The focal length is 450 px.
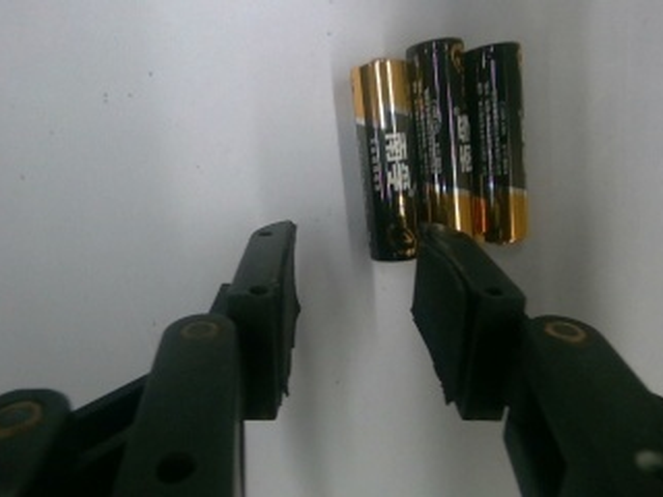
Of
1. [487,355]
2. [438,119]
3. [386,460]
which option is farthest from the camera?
[386,460]

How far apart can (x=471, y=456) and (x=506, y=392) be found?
7.9 cm

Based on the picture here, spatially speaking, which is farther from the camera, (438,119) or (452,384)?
(438,119)

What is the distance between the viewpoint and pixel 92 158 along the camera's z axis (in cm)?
11.5

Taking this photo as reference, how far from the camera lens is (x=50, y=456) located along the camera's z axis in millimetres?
50

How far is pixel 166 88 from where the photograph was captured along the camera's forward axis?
11.4 cm

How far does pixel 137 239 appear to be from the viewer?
0.395 ft

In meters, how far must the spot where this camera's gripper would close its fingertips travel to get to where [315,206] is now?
0.023

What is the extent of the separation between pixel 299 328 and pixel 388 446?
48mm

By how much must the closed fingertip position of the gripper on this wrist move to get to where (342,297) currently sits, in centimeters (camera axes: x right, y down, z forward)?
(-0.3, 0.7, 1.6)

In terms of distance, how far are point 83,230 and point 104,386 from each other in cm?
4.5

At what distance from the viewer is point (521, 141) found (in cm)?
11.2

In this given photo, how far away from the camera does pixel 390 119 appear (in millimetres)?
110

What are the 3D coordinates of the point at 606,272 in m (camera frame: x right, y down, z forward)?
(0.081, 0.007, 0.135)

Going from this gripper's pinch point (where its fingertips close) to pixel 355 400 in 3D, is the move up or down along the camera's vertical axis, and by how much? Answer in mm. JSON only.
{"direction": "down", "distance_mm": 39}

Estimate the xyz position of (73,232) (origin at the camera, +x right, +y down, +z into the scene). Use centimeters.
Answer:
(-6.9, -0.4, 11.9)

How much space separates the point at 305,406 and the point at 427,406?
0.037 metres

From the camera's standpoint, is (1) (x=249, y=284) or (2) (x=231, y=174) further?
(2) (x=231, y=174)

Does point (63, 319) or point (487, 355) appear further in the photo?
point (63, 319)

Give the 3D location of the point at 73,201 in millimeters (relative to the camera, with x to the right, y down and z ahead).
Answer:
(-68, -12, 117)

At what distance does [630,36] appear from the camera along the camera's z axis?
12.2 centimetres

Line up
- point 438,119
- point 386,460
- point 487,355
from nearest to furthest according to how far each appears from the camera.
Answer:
1. point 487,355
2. point 438,119
3. point 386,460

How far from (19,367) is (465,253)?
0.124m

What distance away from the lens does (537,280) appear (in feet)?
0.437

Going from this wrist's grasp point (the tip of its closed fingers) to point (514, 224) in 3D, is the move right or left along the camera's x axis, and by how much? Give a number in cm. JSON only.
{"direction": "right", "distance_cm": 4.0}

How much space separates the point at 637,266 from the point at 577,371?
9.3 centimetres

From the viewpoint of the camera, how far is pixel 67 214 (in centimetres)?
11.8
